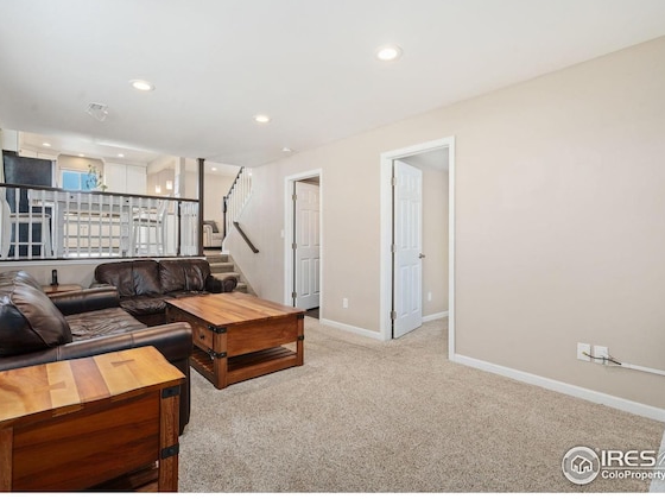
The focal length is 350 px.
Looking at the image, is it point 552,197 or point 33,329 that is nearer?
point 33,329

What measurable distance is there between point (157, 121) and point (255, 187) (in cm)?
226

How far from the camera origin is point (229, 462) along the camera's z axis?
1.67 metres

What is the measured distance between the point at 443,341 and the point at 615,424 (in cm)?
179

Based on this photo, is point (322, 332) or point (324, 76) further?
point (322, 332)

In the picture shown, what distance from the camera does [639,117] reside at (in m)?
2.22

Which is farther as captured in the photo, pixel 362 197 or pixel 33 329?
pixel 362 197

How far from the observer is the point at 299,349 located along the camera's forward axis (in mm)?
2975

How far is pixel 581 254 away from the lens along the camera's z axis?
8.05 ft

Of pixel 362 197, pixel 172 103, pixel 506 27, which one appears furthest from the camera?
pixel 362 197

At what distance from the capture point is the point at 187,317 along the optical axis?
3024 mm

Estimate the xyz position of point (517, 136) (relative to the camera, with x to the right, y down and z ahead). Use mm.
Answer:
(1455, -894, 2764)

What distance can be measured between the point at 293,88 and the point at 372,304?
2.36 m

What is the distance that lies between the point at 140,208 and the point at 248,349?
3.31m

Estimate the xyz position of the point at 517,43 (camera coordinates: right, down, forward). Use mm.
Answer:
(1167, -1303, 2223)

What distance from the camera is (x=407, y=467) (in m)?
1.66

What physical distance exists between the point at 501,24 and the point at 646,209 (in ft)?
4.77

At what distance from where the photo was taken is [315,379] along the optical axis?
2.71 meters

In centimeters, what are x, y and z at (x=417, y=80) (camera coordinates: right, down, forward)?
(66, -131, 271)

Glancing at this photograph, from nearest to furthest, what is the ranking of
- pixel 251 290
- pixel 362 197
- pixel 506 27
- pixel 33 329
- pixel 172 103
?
pixel 33 329
pixel 506 27
pixel 172 103
pixel 362 197
pixel 251 290

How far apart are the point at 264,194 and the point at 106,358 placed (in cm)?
437

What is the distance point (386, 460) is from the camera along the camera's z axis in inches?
67.3

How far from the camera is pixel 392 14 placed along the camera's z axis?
195 centimetres
